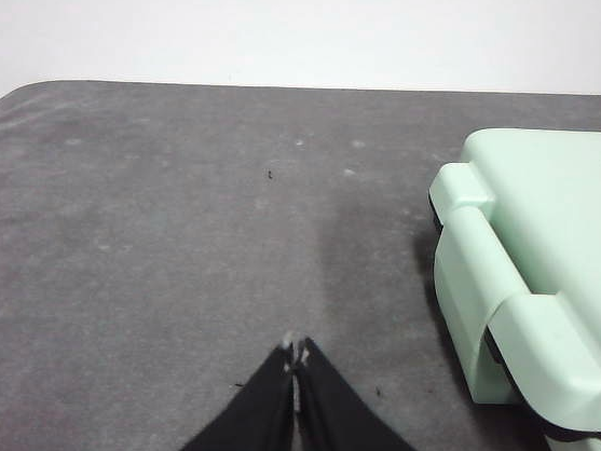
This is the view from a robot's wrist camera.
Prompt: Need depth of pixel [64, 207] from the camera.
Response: 0.399 metres.

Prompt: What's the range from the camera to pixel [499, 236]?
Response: 0.260 metres.

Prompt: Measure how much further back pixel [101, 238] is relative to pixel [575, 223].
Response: 0.132 metres.

